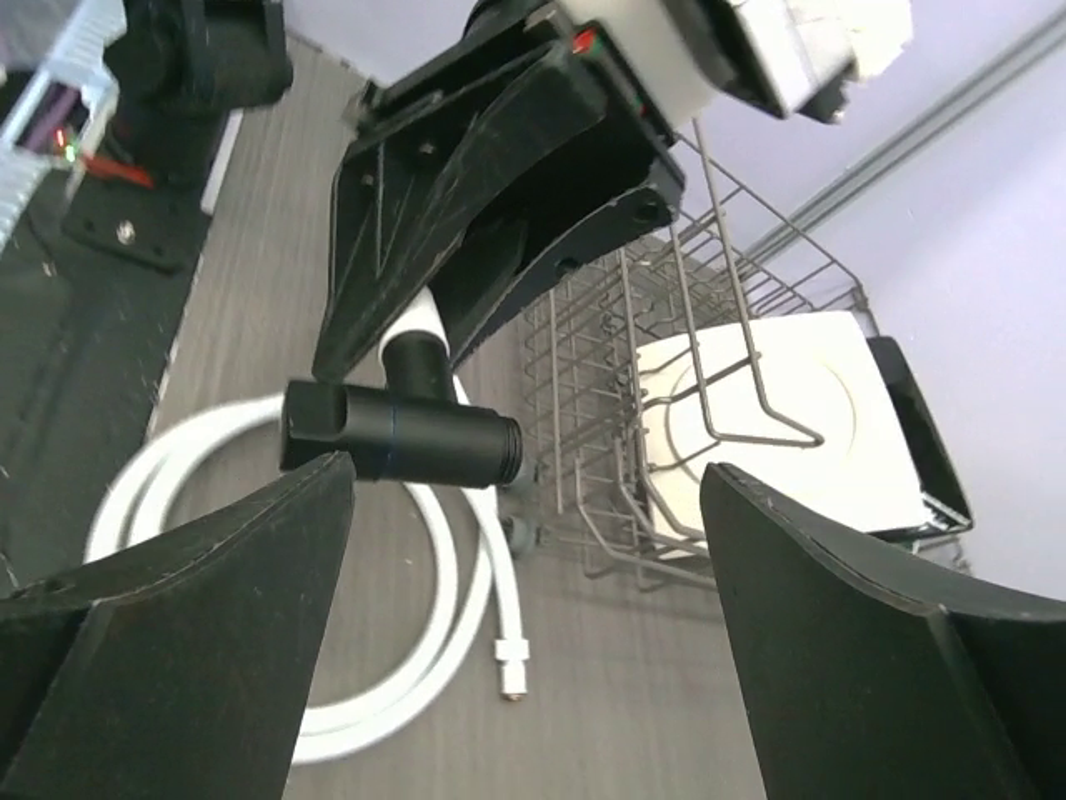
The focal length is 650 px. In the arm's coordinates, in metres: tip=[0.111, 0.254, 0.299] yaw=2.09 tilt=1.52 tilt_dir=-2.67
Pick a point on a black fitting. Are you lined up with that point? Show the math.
Black fitting: pixel (420, 440)
Going straight down, the gripper lands at: (203, 693)
Error right in the image ≈ -0.016 m, ignoring height (the point only appears right of the landing spot because of the viewpoint)
Error up in the image ≈ 0.017 m
Image right, in the arm's axes = (cos(yaw), sin(yaw)) = (cos(2.09), sin(2.09)) = (-0.496, 0.868)
Image up, in the arm's axes = (-sin(yaw), cos(yaw)) = (-0.868, -0.496)
Move = error right · image right + error up · image up = -0.016 · (-0.496, 0.868) + 0.017 · (-0.868, -0.496) = (-0.007, -0.022) m
Goal = tip + move = (0.111, 0.254) + (-0.007, -0.022) = (0.104, 0.232) m
Length of the move = √((-0.007)² + (-0.022)²) = 0.023 m
Lined up (within 0.02 m)? 0.023 ≥ 0.02, so no
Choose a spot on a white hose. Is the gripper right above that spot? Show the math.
White hose: pixel (135, 509)
Going straight down, the gripper lands at: (203, 693)
Error right in the image ≈ -0.061 m
Error up in the image ≈ 0.084 m
Image right, in the arm's axes = (cos(yaw), sin(yaw)) = (cos(2.09), sin(2.09)) = (-0.496, 0.868)
Image up, in the arm's axes = (-sin(yaw), cos(yaw)) = (-0.868, -0.496)
Move = error right · image right + error up · image up = -0.061 · (-0.496, 0.868) + 0.084 · (-0.868, -0.496) = (-0.043, -0.095) m
Goal = tip + move = (0.111, 0.254) + (-0.043, -0.095) = (0.068, 0.159) m
Length of the move = √((-0.043)² + (-0.095)²) = 0.104 m
Lined up (within 0.02 m)? 0.104 ≥ 0.02, so no
